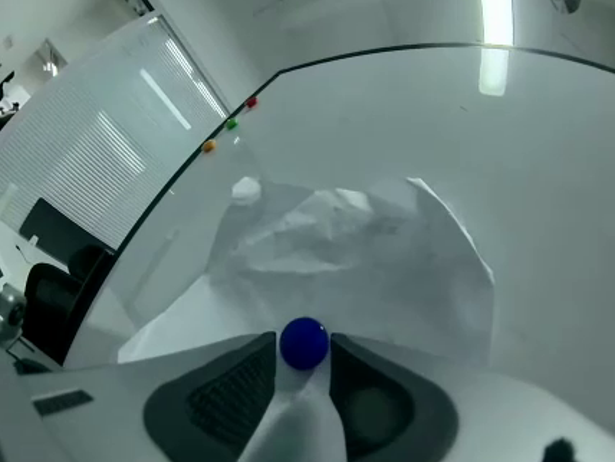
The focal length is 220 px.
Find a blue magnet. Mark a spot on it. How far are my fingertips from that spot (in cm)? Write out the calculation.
Where the fingertips would meet: pixel (285, 329), depth ≈ 10.7 cm
Blue magnet: pixel (303, 344), depth ≈ 10.9 cm
Forward = object depth − fingertip depth = 10.9 − 10.7 = 0.2 cm
Right of the fingertips ≈ 1.0 cm
Down from the fingertips ≈ 1.0 cm
Straight-line distance = √(forward² + right² + down²) = √(0.2² + 1.0² + 1.0²) = 1.4 cm
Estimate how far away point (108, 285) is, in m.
0.256
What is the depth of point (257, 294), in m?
0.152
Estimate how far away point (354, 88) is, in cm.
29.4
